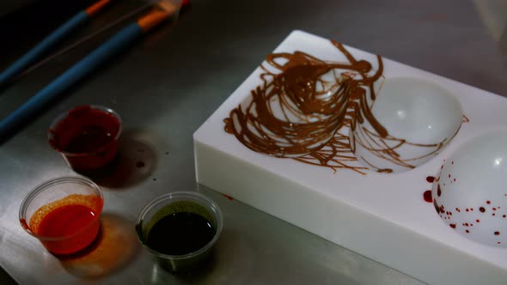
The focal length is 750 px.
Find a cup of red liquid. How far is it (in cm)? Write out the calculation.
Pixel: (63, 214)
Edges: (21, 226), (103, 203)
Span in pixels = sqrt((103 - 21)^2 + (226 - 203)^2) = 85 px
Real span: about 6.1 cm
Distance from the camera = focal length * real span / span in pixels = 750 * 6.1 / 85 = 53.8 cm
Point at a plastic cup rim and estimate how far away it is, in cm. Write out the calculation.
Pixel: (184, 198)
Edges: (136, 231), (221, 214)
Span in pixels = sqrt((221 - 136)^2 + (231 - 214)^2) = 87 px
Real span: about 6.1 cm
Distance from the camera = focal length * real span / span in pixels = 750 * 6.1 / 87 = 52.6 cm
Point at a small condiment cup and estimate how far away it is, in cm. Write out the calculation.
Pixel: (179, 207)
Edges: (167, 270), (189, 191)
Span in pixels = sqrt((189 - 167)^2 + (270 - 191)^2) = 82 px
Real span: about 5.7 cm
Distance from the camera = focal length * real span / span in pixels = 750 * 5.7 / 82 = 52.1 cm
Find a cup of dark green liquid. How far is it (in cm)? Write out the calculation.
Pixel: (180, 229)
Edges: (142, 245), (221, 213)
Span in pixels = sqrt((221 - 142)^2 + (245 - 213)^2) = 85 px
Real span: about 5.9 cm
Distance from the camera = focal length * real span / span in pixels = 750 * 5.9 / 85 = 52.1 cm
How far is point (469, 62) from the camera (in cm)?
69.1
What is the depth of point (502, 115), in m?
0.58
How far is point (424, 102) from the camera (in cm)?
61.3
